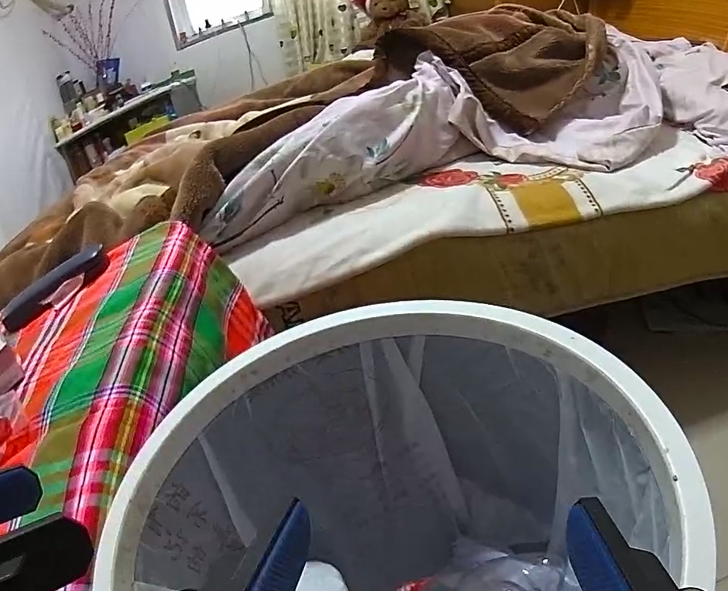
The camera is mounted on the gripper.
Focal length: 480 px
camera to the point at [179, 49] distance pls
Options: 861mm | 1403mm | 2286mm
2286mm

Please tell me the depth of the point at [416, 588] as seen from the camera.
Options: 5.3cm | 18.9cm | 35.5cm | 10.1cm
18.9cm

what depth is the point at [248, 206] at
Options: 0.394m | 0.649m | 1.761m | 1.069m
0.649m

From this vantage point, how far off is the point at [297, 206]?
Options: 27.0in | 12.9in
27.0in

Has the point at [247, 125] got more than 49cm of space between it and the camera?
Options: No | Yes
Yes

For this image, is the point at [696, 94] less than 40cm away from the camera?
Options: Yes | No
No

